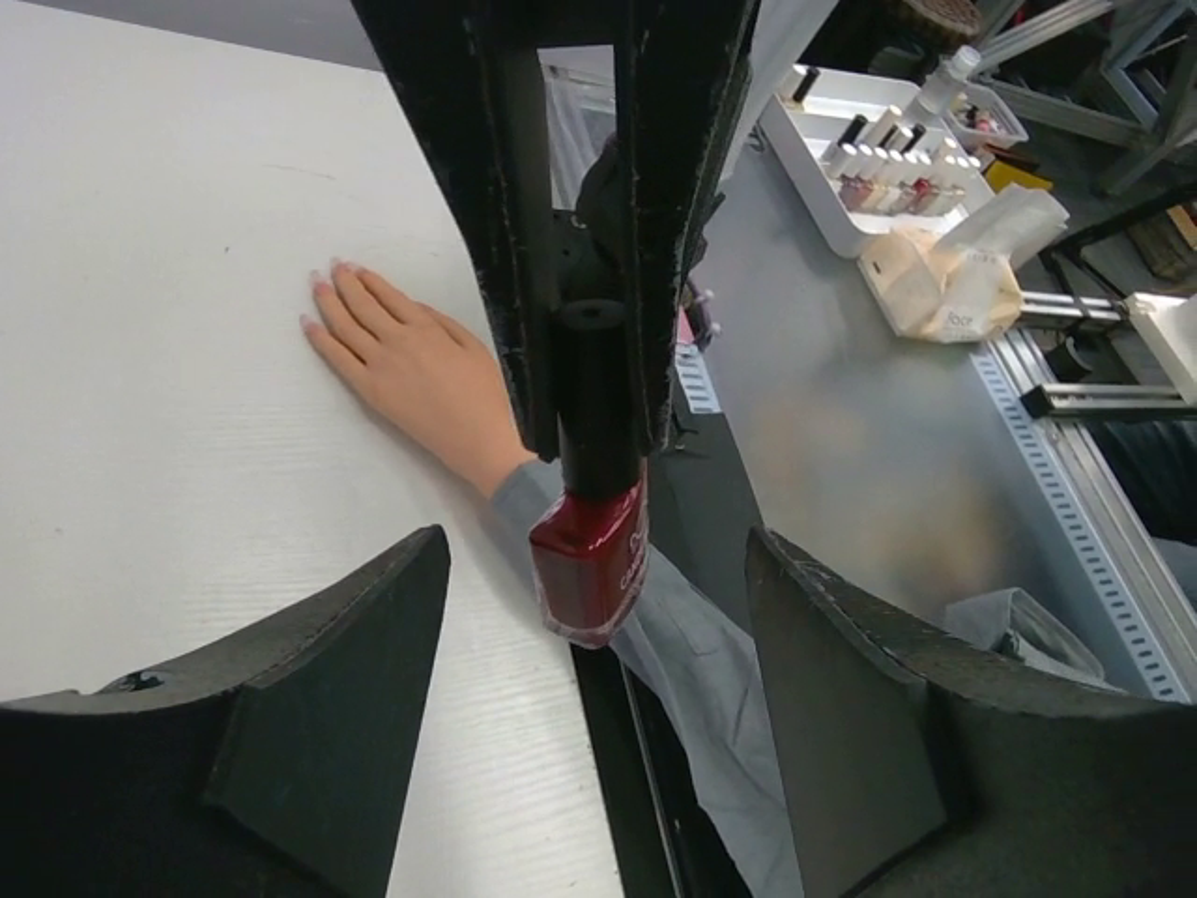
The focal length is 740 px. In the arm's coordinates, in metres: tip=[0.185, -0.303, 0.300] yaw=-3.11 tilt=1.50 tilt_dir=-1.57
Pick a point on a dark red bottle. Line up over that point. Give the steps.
Dark red bottle: pixel (593, 554)
Spot straight below the gripper: (594, 544)
Gap right in the image ≈ -0.003 m
Gap up in the image ≈ -0.008 m
Image right, in the arm's axes = (cos(yaw), sin(yaw)) = (cos(-3.11), sin(-3.11)) = (-1.000, -0.032)
Image up, in the arm's axes = (-sin(yaw), cos(yaw)) = (0.032, -1.000)
Move = gap right * image right + gap up * image up = -0.003 * (-1.000, -0.032) + (-0.008) * (0.032, -1.000) = (0.003, 0.008) m
Goal = tip + move = (0.185, -0.303) + (0.003, 0.008) = (0.188, -0.295) m
Distance to move = sqrt(0.003^2 + 0.008^2) = 0.009 m
Lined up before the move (within 0.02 m)? 0.009 < 0.02, so yes
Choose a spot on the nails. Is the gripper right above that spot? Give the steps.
Nails: pixel (318, 279)
Spot straight below the gripper: (594, 544)
Gap right in the image ≈ -0.101 m
Gap up in the image ≈ 0.314 m
Image right, in the arm's axes = (cos(yaw), sin(yaw)) = (cos(-3.11), sin(-3.11)) = (-1.000, -0.032)
Image up, in the arm's axes = (-sin(yaw), cos(yaw)) = (0.032, -1.000)
Move = gap right * image right + gap up * image up = -0.101 * (-1.000, -0.032) + 0.314 * (0.032, -1.000) = (0.111, -0.311) m
Goal = tip + move = (0.185, -0.303) + (0.111, -0.311) = (0.296, -0.614) m
Distance to move = sqrt(0.111^2 + (-0.311)^2) = 0.330 m
Lined up (within 0.02 m)? 0.330 >= 0.02, so no
